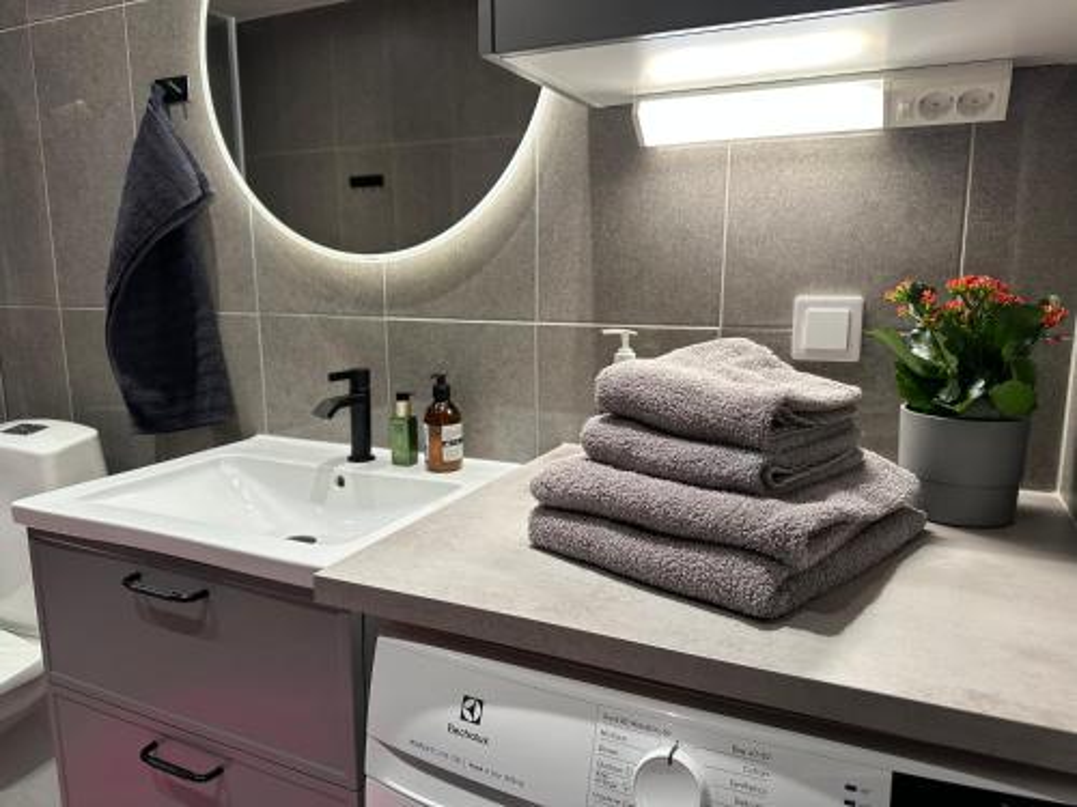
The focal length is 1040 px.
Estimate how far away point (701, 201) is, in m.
1.301
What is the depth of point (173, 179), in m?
1.562
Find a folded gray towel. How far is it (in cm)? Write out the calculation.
Location: (716, 564)
Endpoints: (535, 543), (905, 543)
Size in pixels = 905 − 535 = 370 px
Physical size ≈ 34.6 cm
Depth = focal length × physical size ÷ size in pixels = 1040 × 34.6 ÷ 370 = 97.3 cm
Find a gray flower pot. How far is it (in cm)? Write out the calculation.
Location: (966, 465)
Endpoints: (901, 429), (1015, 496)
Size in pixels = √((1015 − 901)² + (496 − 429)²) = 132 px
Physical size ≈ 14.3 cm
Depth = focal length × physical size ÷ size in pixels = 1040 × 14.3 ÷ 132 = 112.7 cm
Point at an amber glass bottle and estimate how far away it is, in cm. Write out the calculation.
Location: (444, 429)
Endpoints: (440, 373), (444, 472)
Size in pixels = √((444 − 440)² + (472 − 373)²) = 99 px
Physical size ≈ 13.4 cm
Depth = focal length × physical size ÷ size in pixels = 1040 × 13.4 ÷ 99 = 140.8 cm
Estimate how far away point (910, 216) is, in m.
1.212
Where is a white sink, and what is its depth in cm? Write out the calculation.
Location: (255, 506)
Endpoints: (18, 519), (509, 468)
Size in pixels = √((509 − 18)² + (519 − 468)²) = 494 px
Physical size ≈ 68.1 cm
Depth = focal length × physical size ÷ size in pixels = 1040 × 68.1 ÷ 494 = 143.4 cm
